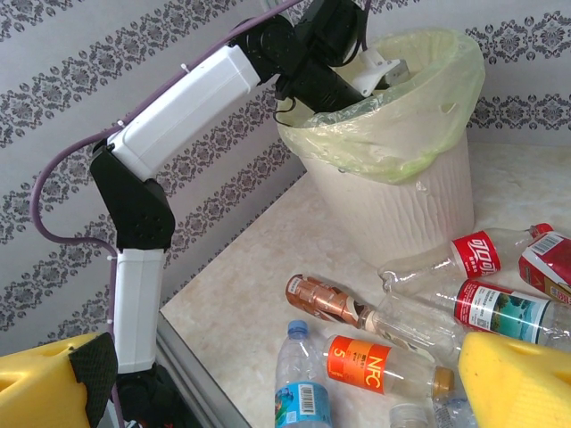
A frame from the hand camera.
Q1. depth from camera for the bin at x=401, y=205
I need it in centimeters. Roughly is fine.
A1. 48cm.

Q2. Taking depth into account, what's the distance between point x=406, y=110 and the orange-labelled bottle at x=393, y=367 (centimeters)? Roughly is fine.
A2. 30cm.

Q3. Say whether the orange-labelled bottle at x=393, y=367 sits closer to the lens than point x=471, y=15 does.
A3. Yes.

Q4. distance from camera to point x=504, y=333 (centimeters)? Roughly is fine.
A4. 40cm.

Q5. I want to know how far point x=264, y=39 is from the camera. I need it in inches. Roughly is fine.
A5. 15in.

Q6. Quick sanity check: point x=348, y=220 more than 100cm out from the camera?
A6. No.

